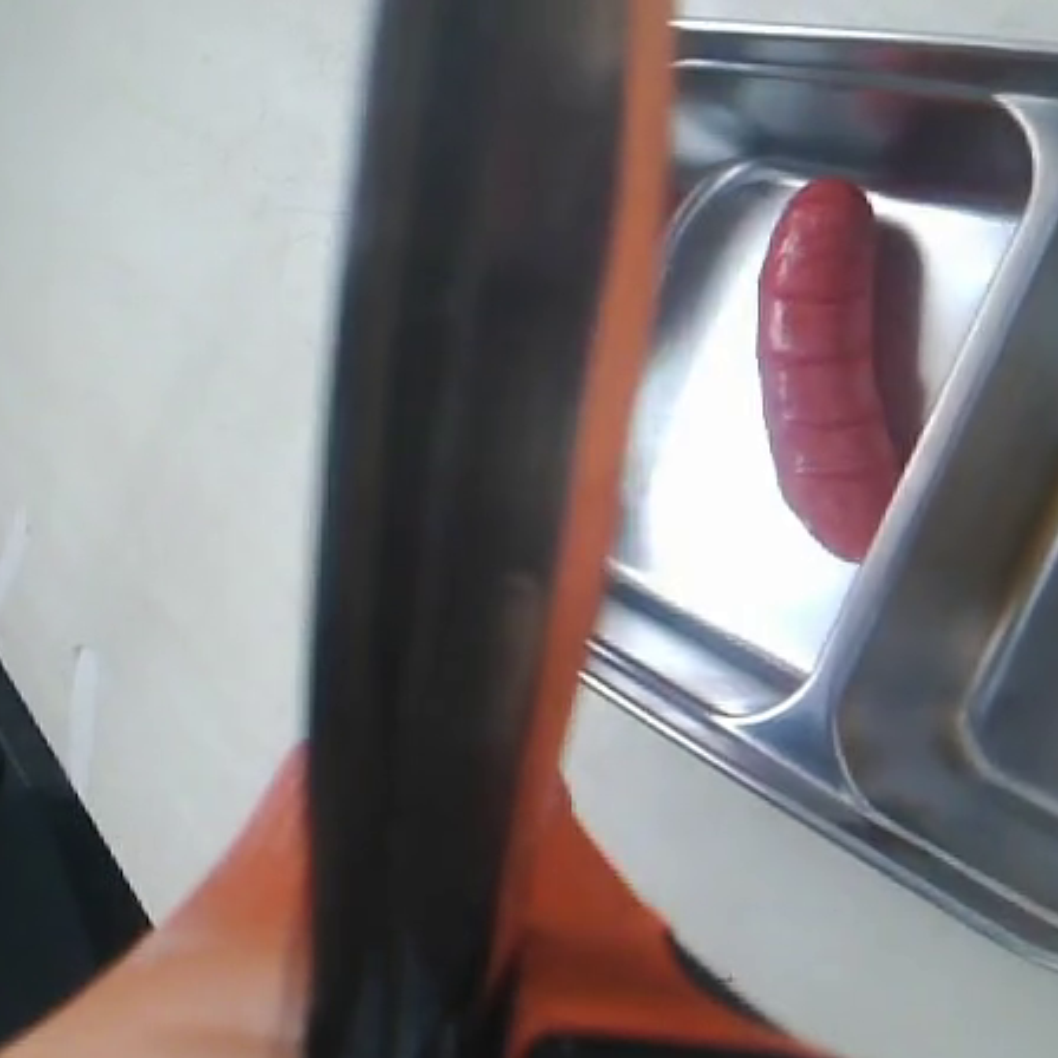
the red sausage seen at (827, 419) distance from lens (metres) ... 0.275
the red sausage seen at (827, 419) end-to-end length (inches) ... 3.6
